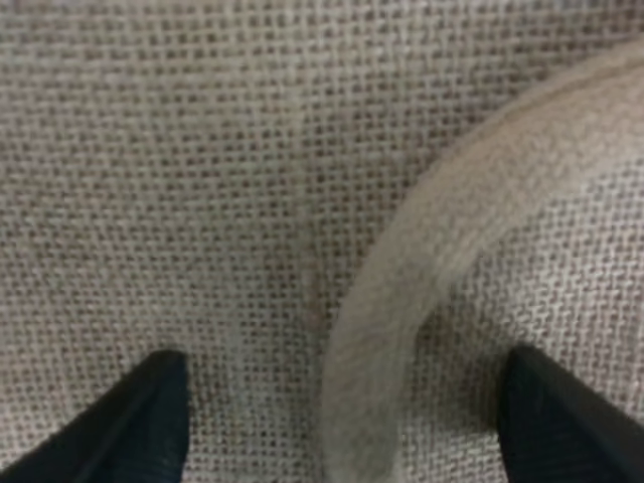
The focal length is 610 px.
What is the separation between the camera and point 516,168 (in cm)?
10.0

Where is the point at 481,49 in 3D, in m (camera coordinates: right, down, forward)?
(0.025, -0.029, 0.097)

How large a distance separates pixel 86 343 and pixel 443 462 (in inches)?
2.90

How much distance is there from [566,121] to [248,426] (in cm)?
8.1

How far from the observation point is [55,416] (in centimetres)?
12.2

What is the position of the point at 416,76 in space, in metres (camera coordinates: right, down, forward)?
(0.015, -0.026, 0.098)

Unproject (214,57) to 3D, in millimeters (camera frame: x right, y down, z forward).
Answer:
(-17, -28, 97)

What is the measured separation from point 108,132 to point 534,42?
70mm

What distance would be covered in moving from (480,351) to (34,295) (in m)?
0.083

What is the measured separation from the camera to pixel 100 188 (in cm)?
10.5

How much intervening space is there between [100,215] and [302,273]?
1.44 inches

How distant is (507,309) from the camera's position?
112 millimetres

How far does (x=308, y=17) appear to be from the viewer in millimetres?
95

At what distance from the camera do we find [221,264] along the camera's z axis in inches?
4.34

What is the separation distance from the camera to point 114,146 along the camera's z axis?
10.2 centimetres

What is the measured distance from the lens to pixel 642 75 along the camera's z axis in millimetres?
97

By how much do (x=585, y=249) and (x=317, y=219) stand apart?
4.7cm

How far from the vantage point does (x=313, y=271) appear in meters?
0.111
